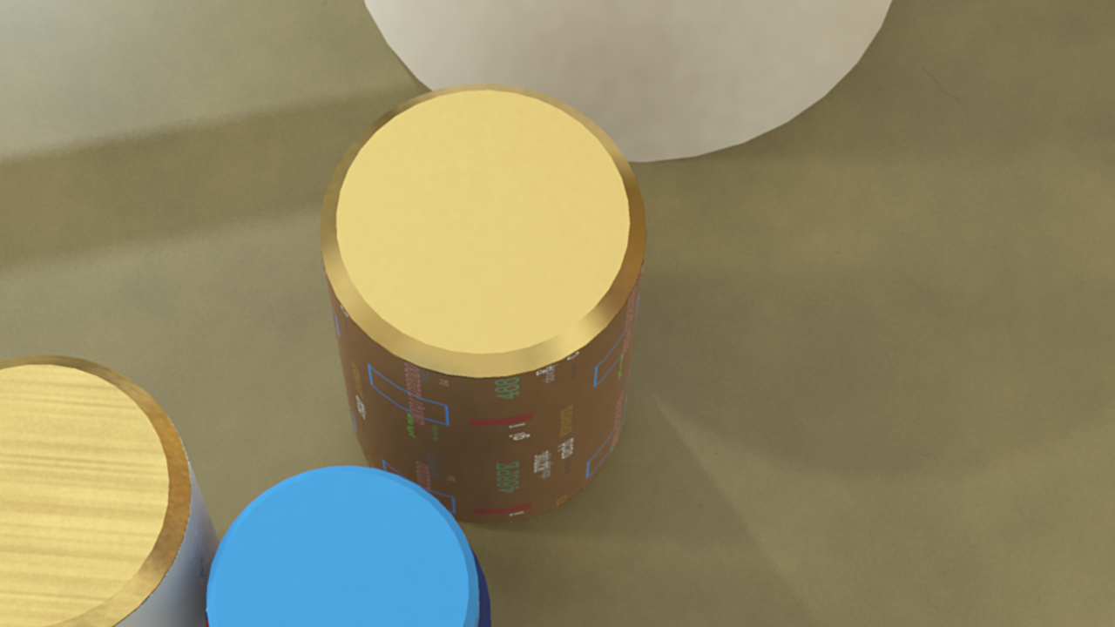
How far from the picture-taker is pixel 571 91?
2.009ft

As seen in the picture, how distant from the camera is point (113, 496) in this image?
47.6 cm

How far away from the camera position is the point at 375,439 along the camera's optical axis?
1.889 feet

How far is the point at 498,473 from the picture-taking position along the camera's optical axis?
1.847 ft

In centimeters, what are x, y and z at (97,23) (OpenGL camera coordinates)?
(-13.3, 8.4, -66.2)

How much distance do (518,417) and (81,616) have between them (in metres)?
0.12

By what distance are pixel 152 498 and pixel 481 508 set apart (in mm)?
128

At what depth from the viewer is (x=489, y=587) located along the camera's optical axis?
59.6 cm

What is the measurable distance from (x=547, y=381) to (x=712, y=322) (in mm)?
121

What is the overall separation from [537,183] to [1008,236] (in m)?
0.18

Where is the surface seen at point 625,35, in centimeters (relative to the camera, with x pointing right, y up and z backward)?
(1.7, 7.0, -58.0)

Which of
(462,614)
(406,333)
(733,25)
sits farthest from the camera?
(733,25)

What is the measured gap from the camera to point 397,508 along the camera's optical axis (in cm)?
48.3

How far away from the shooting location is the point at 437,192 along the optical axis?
51.9 cm

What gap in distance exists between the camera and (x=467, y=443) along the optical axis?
0.54 m

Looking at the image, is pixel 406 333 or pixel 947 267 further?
pixel 947 267

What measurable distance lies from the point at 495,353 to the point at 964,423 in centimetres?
16.9

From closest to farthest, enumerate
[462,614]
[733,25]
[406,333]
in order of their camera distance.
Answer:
[462,614]
[406,333]
[733,25]

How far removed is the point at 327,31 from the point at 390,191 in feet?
0.51

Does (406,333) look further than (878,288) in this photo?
No

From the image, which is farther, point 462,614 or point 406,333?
point 406,333

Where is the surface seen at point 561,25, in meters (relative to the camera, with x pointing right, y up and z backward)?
(0.001, 0.073, -0.581)

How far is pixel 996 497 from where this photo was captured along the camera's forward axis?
1.997 feet
